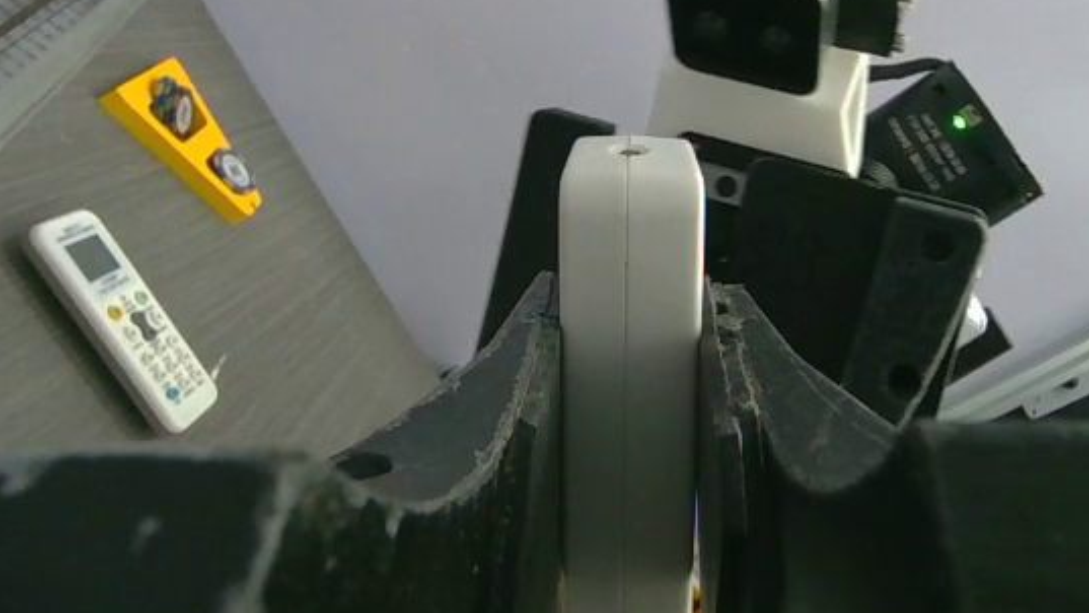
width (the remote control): 4.1 centimeters
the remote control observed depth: 46.3 centimeters
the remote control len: 13.0 centimeters
